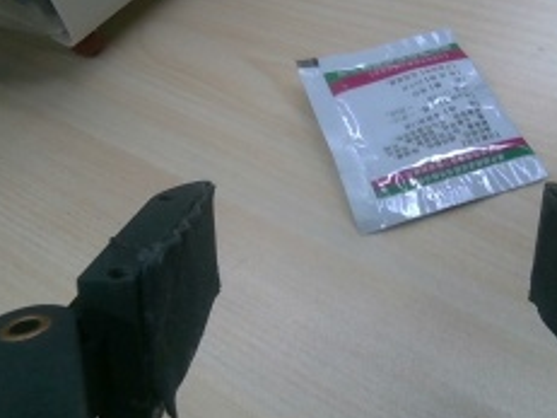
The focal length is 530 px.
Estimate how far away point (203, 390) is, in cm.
15.1
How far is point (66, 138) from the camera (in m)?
0.22
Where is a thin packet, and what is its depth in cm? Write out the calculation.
Position in the image: (432, 151)
Endpoints: (331, 148), (495, 97)
Size in pixels = √((495 − 331)² + (148 − 97)²) = 172 px
Actual size ≈ 6.6 cm
Depth = focal length × actual size / size in pixels = 530 × 6.6 / 172 = 20.3 cm
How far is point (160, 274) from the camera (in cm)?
7.3
